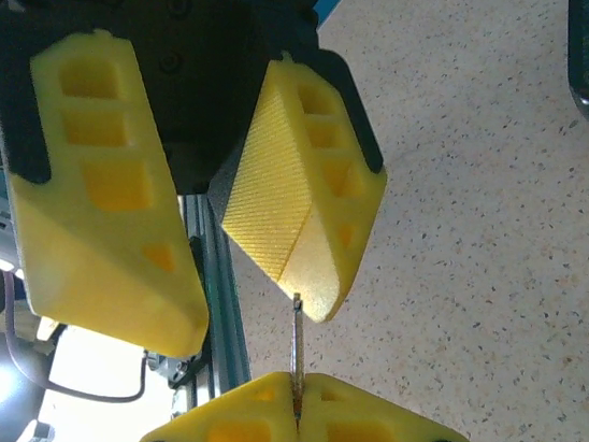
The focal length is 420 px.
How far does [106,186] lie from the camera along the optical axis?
76 mm

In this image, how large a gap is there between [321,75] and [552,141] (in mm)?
190

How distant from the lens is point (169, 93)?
124 mm

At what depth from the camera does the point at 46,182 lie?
0.068 meters

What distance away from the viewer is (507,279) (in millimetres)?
226

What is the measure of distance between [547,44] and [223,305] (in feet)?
1.177

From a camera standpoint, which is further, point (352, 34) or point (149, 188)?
point (352, 34)

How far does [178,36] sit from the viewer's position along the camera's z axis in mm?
113

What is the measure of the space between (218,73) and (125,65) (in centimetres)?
4.3

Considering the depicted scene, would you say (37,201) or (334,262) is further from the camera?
(334,262)

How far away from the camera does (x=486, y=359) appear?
21.6cm

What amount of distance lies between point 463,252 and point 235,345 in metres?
0.237

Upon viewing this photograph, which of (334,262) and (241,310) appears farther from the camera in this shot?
(241,310)

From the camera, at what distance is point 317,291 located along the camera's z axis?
97 millimetres

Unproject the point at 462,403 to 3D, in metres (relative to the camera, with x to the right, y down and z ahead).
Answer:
(0.088, 0.096, 0.215)

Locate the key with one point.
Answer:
[296,337]

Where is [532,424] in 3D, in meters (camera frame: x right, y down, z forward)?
(0.109, 0.093, 0.188)

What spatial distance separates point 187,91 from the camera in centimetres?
12.6
